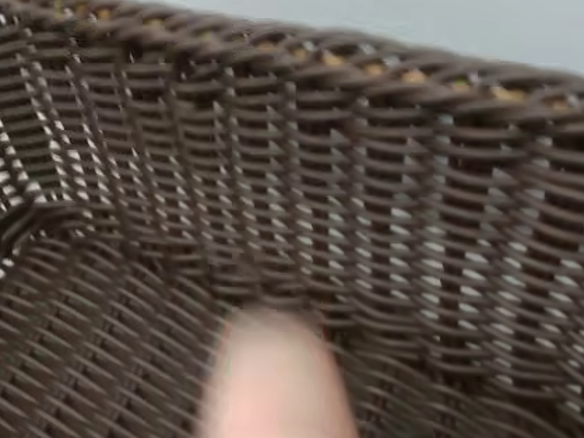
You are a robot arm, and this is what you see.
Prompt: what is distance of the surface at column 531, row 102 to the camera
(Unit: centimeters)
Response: From the viewpoint of this photo, the surface at column 531, row 102 is 19.9 cm away.

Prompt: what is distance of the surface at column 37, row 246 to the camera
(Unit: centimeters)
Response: From the viewpoint of this photo, the surface at column 37, row 246 is 32.3 cm away.

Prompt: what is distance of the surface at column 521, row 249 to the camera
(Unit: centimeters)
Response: From the viewpoint of this photo, the surface at column 521, row 249 is 22.6 cm away.

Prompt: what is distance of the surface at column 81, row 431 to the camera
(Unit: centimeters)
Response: From the viewpoint of this photo, the surface at column 81, row 431 is 27.1 cm away.

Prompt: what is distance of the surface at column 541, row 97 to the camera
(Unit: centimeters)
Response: From the viewpoint of this photo, the surface at column 541, row 97 is 19.9 cm away.

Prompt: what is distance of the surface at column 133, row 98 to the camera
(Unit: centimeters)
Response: From the viewpoint of this photo, the surface at column 133, row 98 is 26.7 cm away.

